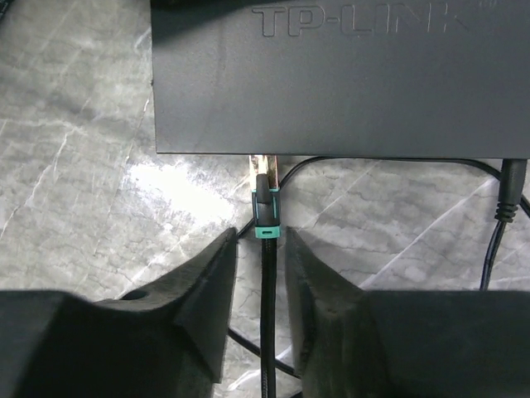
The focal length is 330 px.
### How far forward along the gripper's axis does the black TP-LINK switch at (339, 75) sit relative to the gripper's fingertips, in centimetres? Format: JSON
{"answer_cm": 3.3}

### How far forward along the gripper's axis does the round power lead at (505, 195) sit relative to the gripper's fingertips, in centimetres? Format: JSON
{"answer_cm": 0.7}

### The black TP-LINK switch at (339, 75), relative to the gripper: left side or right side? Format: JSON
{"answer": "right"}

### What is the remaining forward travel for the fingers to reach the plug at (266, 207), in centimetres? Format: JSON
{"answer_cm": 0.7}

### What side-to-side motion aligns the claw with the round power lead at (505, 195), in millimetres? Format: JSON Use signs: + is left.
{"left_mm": -103}

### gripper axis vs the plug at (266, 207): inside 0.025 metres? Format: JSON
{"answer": true}

